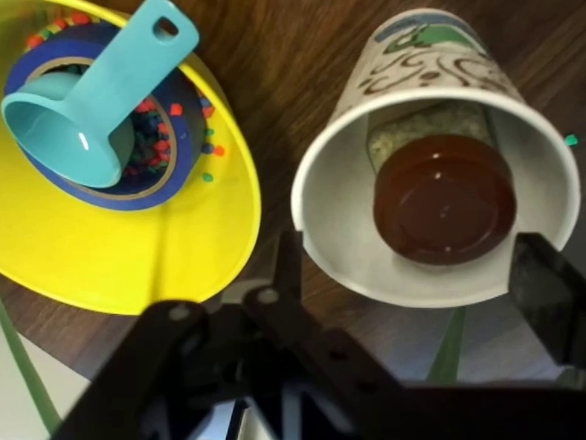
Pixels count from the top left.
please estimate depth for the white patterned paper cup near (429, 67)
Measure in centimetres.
Approximately 17.0 cm.
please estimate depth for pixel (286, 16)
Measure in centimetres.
Approximately 25.5 cm.
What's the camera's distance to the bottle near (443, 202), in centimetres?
Approximately 16.7 cm.
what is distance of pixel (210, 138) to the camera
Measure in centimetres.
Approximately 29.7 cm.
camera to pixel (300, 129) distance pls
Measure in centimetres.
Approximately 29.1 cm.
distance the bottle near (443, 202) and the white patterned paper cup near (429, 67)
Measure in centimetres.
Approximately 4.3 cm.
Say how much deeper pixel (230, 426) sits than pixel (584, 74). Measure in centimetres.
Approximately 16.2 cm.
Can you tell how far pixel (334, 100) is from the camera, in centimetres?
Approximately 27.8 cm.
